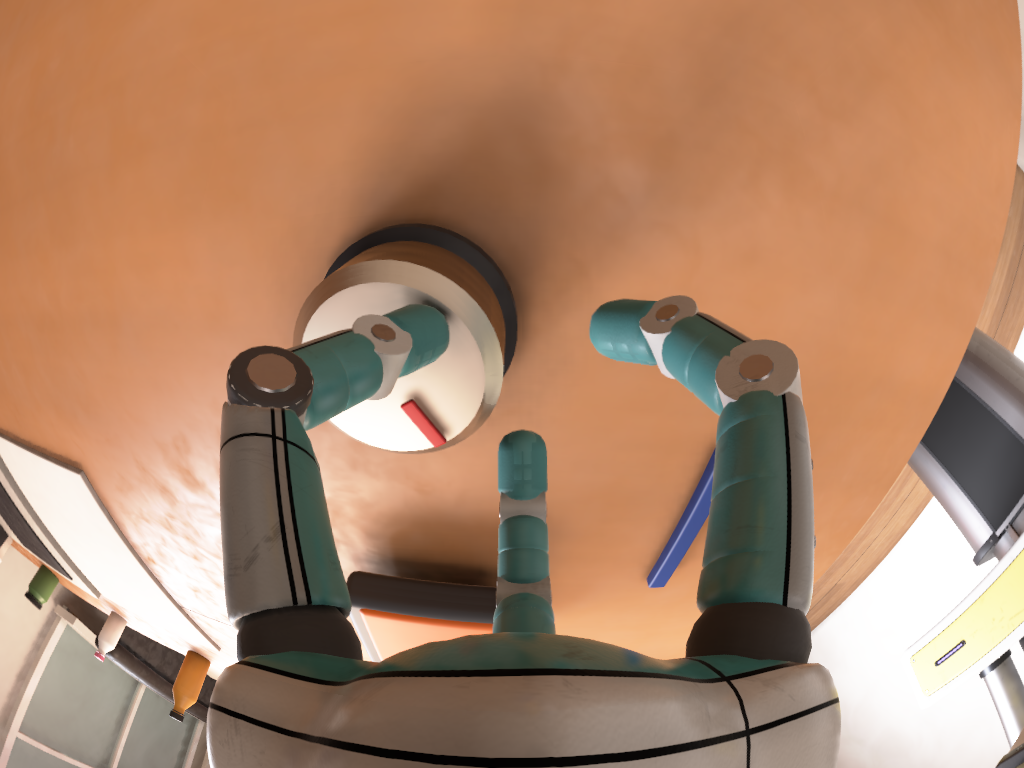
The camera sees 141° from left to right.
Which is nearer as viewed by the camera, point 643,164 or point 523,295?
point 643,164

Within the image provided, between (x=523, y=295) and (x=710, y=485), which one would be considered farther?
(x=710, y=485)

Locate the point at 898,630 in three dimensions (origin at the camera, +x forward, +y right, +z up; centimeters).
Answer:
(155.9, 257.5, -164.2)

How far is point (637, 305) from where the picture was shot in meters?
0.11

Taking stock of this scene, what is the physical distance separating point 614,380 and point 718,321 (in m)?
0.11

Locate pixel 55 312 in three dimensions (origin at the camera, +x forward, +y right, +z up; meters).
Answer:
(0.169, -0.334, 0.052)

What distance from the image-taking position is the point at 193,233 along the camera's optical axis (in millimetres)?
153

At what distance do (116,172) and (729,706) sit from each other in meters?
0.29

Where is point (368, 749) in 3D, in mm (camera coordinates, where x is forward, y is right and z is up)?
(20, -10, -26)

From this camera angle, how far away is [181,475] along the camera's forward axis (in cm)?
24.1

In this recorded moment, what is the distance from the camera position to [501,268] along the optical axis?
6.58 inches

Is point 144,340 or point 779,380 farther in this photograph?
point 144,340

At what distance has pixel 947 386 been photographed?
19.3 cm

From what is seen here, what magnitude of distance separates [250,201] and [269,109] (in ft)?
0.14

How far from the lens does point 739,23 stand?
10.6 cm

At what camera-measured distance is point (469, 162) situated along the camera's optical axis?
5.69 inches

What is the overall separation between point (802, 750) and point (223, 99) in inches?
9.75

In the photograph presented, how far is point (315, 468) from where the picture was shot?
6.6 centimetres

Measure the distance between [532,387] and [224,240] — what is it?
166 mm

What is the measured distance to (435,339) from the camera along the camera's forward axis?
11.5cm

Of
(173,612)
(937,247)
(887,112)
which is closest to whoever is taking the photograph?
(887,112)

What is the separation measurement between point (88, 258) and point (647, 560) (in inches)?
16.90

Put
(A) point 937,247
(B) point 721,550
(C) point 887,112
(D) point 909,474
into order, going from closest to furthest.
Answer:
(B) point 721,550 → (C) point 887,112 → (A) point 937,247 → (D) point 909,474
